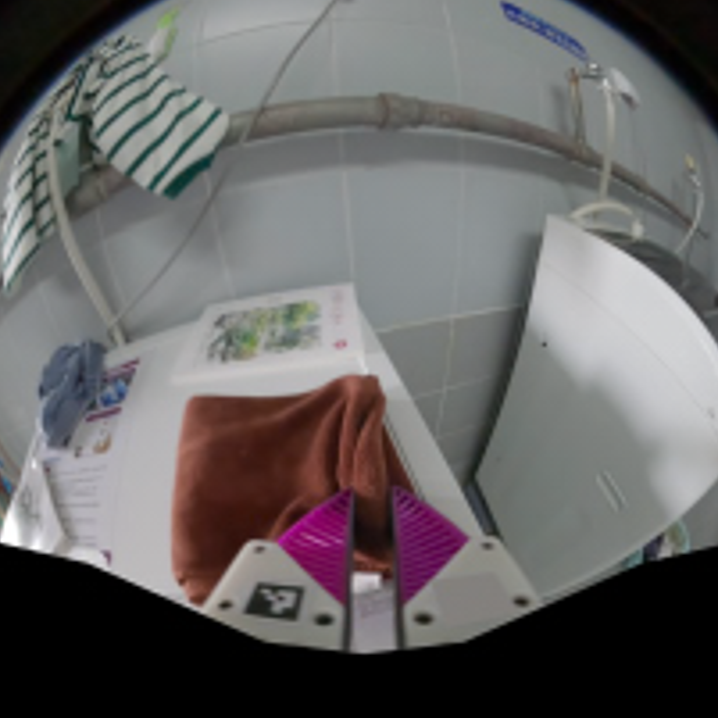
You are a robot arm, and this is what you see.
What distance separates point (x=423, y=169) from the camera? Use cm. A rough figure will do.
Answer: Around 42 cm
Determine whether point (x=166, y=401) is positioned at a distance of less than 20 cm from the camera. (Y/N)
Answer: N
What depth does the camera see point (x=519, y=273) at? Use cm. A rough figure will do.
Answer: Around 59 cm
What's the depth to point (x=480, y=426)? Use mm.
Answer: Around 890 mm
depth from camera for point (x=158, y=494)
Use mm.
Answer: Around 218 mm
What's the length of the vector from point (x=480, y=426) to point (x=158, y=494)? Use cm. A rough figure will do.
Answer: Around 87 cm
